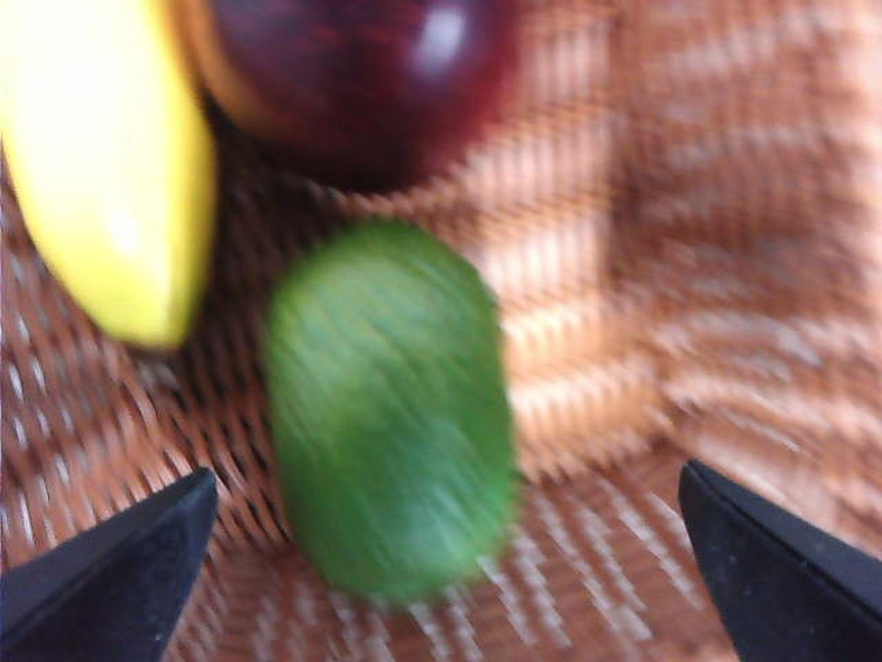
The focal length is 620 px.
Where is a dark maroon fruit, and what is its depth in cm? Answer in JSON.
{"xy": [360, 71], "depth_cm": 10.6}
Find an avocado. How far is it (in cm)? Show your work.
Pixel: (389, 415)
Edge pixels: (364, 223), (416, 601)
Span in the image = √((416 - 364)² + (601 - 223)²) = 382 px
Actual span ≈ 7.7 cm
Distance = focal length × actual span / span in the image = 620 × 7.7 / 382 = 12.5 cm
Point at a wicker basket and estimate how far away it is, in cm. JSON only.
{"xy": [620, 276], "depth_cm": 18.4}
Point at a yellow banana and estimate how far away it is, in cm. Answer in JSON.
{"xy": [112, 181], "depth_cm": 12.0}
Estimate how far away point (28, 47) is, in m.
0.115
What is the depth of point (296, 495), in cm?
12.7
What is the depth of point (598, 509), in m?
0.171
